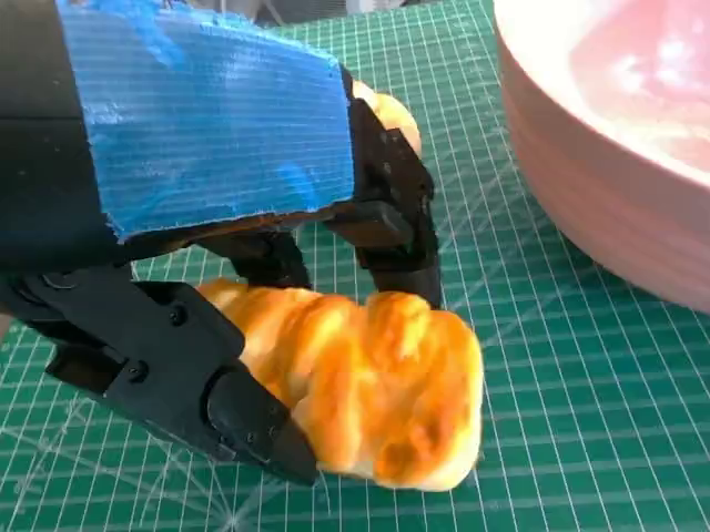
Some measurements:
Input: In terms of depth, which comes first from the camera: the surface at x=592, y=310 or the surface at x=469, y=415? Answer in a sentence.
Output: The surface at x=469, y=415 is in front.
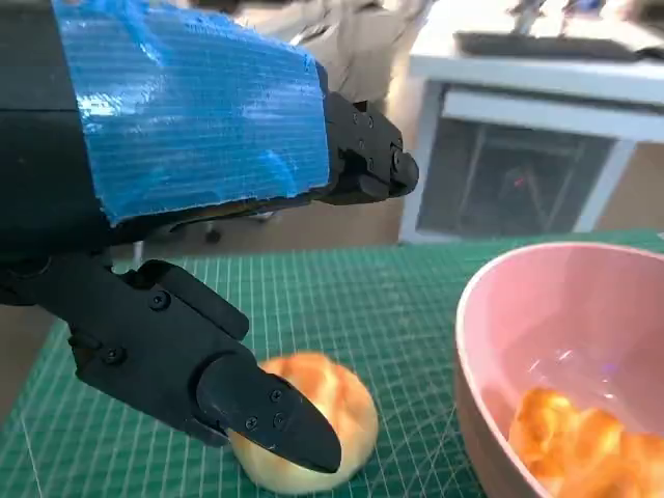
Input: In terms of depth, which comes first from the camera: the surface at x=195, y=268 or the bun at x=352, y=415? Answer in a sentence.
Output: The bun at x=352, y=415 is in front.
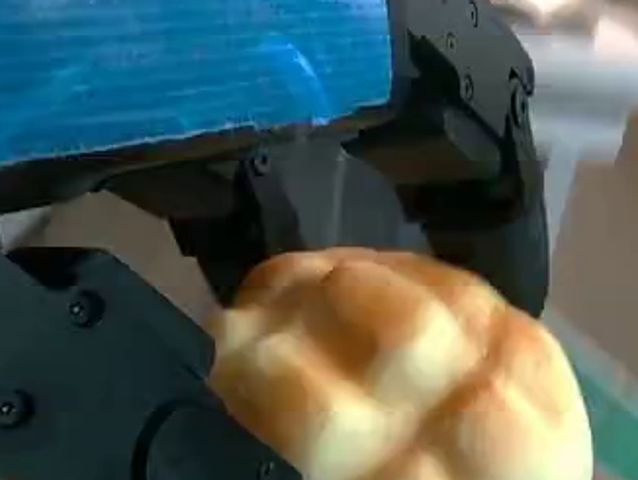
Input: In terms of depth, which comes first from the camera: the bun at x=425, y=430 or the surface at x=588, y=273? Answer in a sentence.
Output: The bun at x=425, y=430 is in front.
